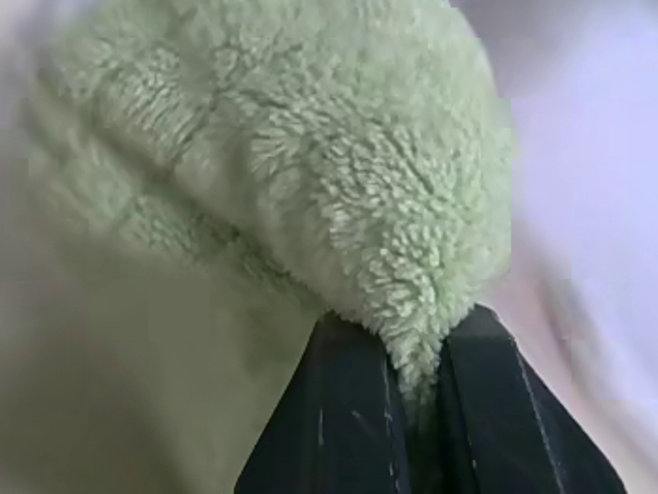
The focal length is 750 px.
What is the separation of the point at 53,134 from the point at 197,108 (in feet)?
0.078

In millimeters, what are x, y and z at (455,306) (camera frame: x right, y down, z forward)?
(13, 6, 78)

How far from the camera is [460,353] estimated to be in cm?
7.4

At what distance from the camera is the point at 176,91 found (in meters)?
0.094

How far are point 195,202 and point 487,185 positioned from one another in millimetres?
39

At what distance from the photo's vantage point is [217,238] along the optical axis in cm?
10.2

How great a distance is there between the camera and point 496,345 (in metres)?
0.075

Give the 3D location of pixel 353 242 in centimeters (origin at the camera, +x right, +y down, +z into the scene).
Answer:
(0.3, 0.0, 7.9)

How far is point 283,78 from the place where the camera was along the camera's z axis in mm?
88

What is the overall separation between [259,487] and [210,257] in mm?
46

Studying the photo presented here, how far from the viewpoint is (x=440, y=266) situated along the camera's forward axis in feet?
0.258

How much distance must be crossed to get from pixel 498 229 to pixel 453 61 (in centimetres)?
2.1

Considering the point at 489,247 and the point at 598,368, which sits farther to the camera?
the point at 598,368

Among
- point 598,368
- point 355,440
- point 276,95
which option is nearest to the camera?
point 355,440

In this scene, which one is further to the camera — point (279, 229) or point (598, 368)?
point (598, 368)

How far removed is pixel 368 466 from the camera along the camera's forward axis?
63 millimetres

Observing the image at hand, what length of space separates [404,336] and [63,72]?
0.191 ft

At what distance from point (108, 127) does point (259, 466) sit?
0.177 feet

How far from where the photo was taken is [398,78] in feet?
0.285

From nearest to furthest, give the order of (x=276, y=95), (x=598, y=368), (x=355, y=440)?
(x=355, y=440) < (x=276, y=95) < (x=598, y=368)

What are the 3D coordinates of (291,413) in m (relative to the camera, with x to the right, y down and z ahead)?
(-0.003, 0.015, 0.068)

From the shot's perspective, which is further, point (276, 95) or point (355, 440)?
point (276, 95)

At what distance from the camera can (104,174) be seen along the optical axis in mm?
103
